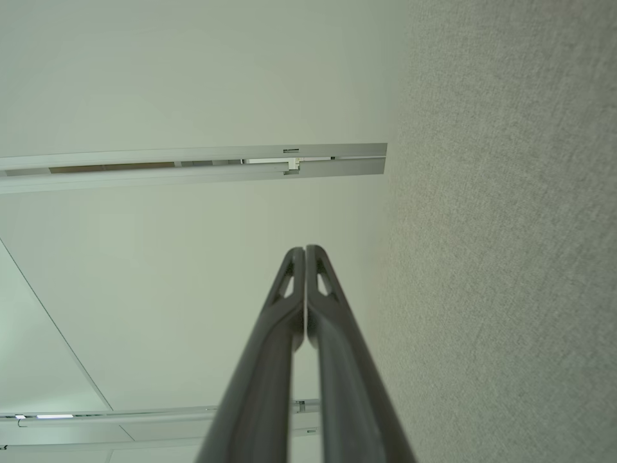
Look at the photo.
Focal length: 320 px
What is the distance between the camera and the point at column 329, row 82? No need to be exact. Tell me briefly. 654 millimeters from the camera.
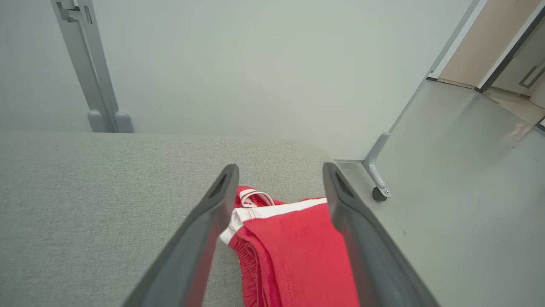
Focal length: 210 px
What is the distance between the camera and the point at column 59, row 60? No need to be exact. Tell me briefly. 486 millimeters from the camera.
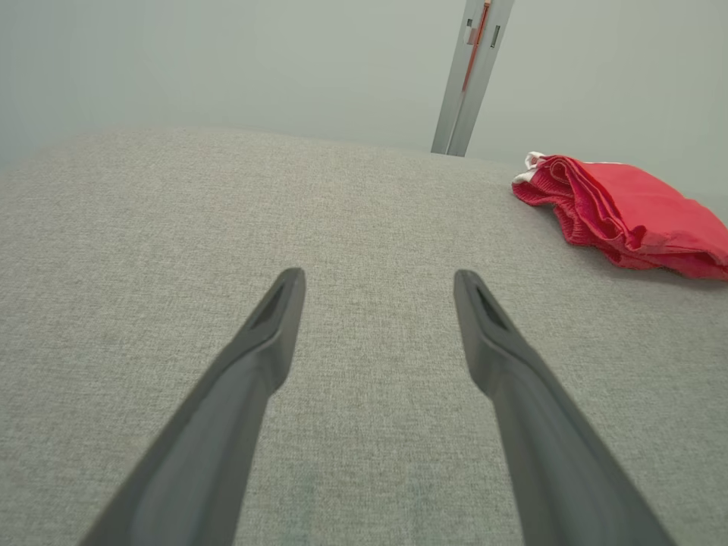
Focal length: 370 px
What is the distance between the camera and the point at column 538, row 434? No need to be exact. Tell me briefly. 64 millimeters from the camera.
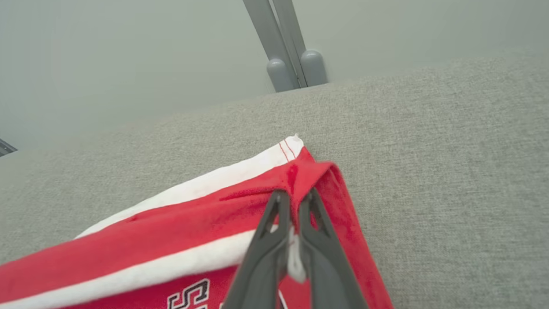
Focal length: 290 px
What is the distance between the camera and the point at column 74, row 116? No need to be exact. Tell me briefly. 792 millimeters from the camera.
